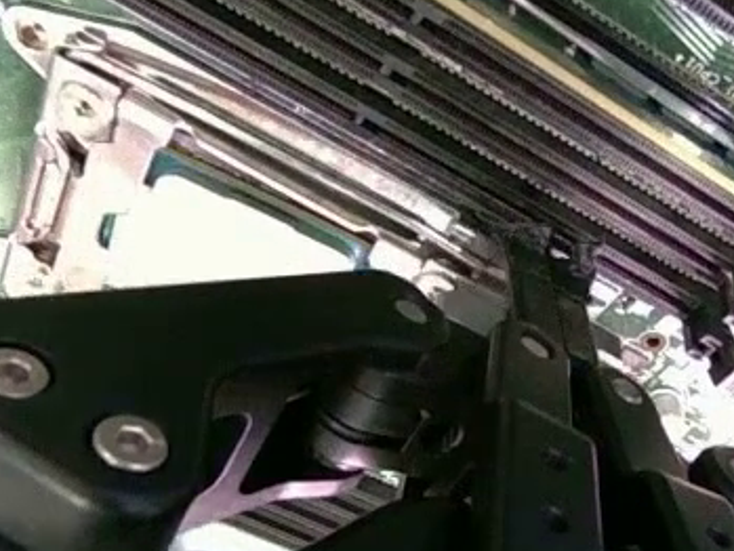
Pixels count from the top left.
What's the depth of point x=621, y=72 in this frame?
A. 11.0 in
B. 5.0 in
Answer: B.
What's the depth of point x=125, y=531 in this frame?
A. 2.7 in
B. 0.7 in
C. 1.4 in
D. 5.5 in
Answer: A.
What's the depth of point x=83, y=390 in this frame?
A. 1.4 in
B. 6.4 in
C. 3.0 in
Answer: C.
What's the depth of point x=249, y=200 in this frame?
A. 11.2 in
B. 6.0 in
C. 38.0 in
D. 20.6 in
Answer: B.
What's the depth of point x=453, y=421 in this frame?
A. 4.2 in
B. 21.4 in
C. 12.4 in
D. 7.2 in
Answer: A.
What's the depth of point x=695, y=381 in this frame?
A. 10.3 in
B. 6.6 in
Answer: B.
In the actual world, point x=125, y=531 is how far from point x=695, y=381?
A. 10.9 in
B. 5.2 in
C. 22.9 in
Answer: B.
What's the depth of point x=442, y=272 in this frame?
A. 4.3 in
B. 8.9 in
C. 6.2 in
D. 12.7 in
Answer: C.
